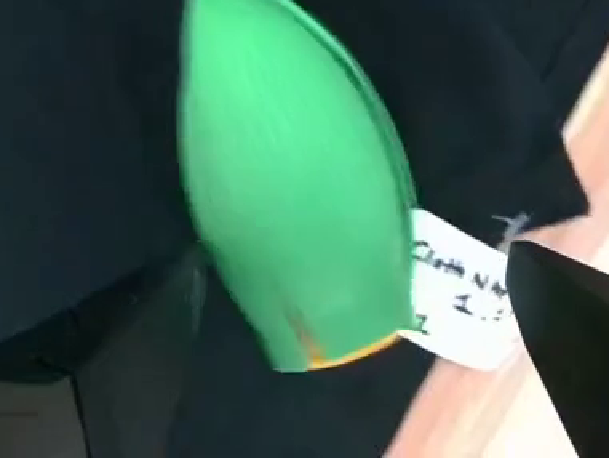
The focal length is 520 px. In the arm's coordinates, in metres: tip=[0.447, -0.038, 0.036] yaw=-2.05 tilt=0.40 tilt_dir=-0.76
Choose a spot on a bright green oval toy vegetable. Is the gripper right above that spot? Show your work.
Bright green oval toy vegetable: pixel (288, 226)
Spot straight below the gripper: (361, 261)
Offset right in the image ≈ -0.015 m
Offset up in the image ≈ 0.008 m
Image right, in the arm's axes = (cos(yaw), sin(yaw)) = (cos(-2.05), sin(-2.05)) = (-0.461, -0.887)
Image up, in the arm's axes = (-sin(yaw), cos(yaw)) = (0.887, -0.461)
Move = offset right · image right + offset up · image up = -0.015 · (-0.461, -0.887) + 0.008 · (0.887, -0.461) = (0.014, 0.010) m
Target = tip + move = (0.447, -0.038) + (0.014, 0.010) = (0.461, -0.028) m
Length of the move = √(0.014² + 0.010²) = 0.017 m
Lined up (within 0.02 m)? 0.017 < 0.02, so yes
